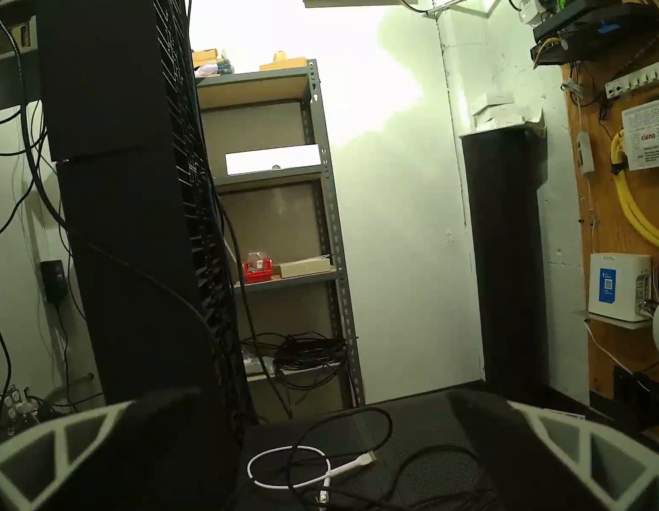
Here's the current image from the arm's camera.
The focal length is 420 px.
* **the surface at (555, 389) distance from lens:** 1.72 m
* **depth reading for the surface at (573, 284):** 1.56 m
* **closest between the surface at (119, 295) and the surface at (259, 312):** the surface at (119, 295)
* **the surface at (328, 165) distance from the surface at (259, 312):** 0.68 m
